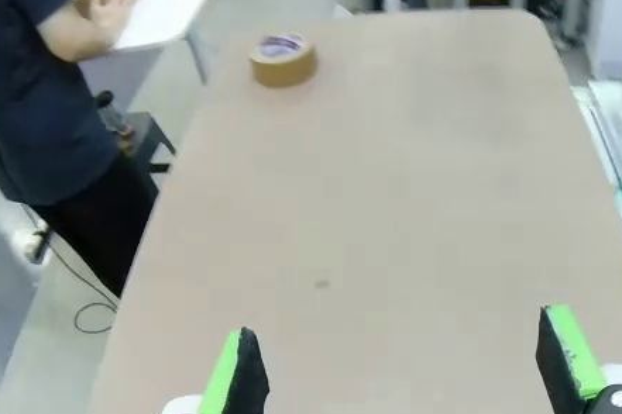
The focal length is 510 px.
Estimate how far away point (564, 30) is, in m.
2.40
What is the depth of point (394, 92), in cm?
77.3
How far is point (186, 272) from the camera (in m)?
0.57
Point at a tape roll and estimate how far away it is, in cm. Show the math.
Pixel: (285, 62)
Endpoints: (253, 66), (315, 54)
Size in pixels = sqrt((315 - 253)^2 + (66 - 54)^2) = 63 px
Actual size: about 10.3 cm
Depth = focal length * actual size / size in pixels = 510 * 10.3 / 63 = 83.4 cm
